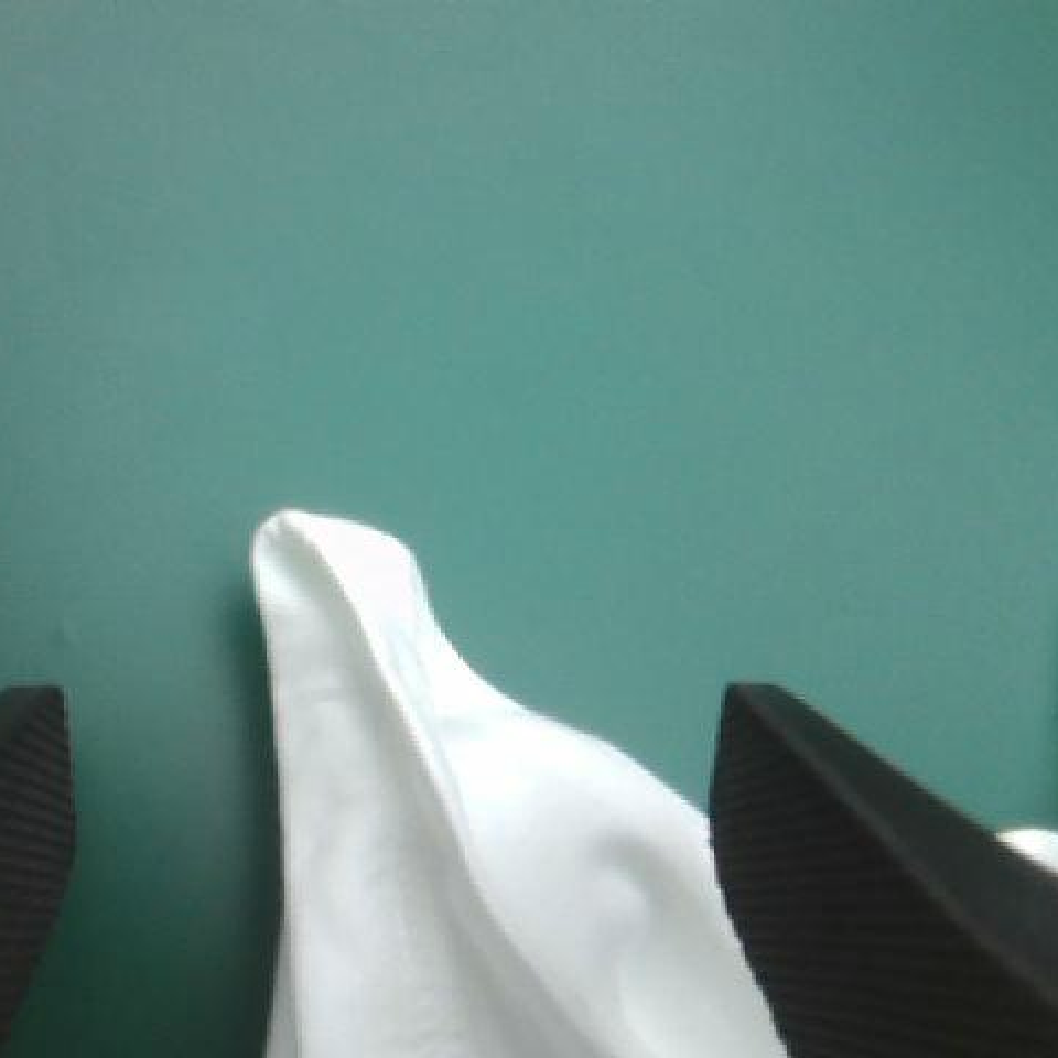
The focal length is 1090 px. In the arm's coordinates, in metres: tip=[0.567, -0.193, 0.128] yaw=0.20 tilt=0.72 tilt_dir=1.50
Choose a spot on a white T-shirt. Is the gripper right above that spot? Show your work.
White T-shirt: at (422, 860)
Spot straight below the gripper: (339, 783)
Offset right in the image ≈ 0.012 m
Offset up in the image ≈ -0.011 m
Image right, in the arm's axes = (cos(yaw), sin(yaw)) = (cos(0.20), sin(0.20)) = (0.980, 0.199)
Image up, in the arm's axes = (-sin(yaw), cos(yaw)) = (-0.199, 0.980)
Move = offset right * image right + offset up * image up = 0.012 * (0.980, 0.199) + (-0.011) * (-0.199, 0.980) = (0.014, -0.008) m
New position = tip + move = (0.567, -0.193) + (0.014, -0.008) = (0.581, -0.201) m
Length of the move = sqrt(0.014^2 + (-0.008)^2) = 0.016 m
Lined up (within 0.02 m)? 0.016 < 0.02, so yes
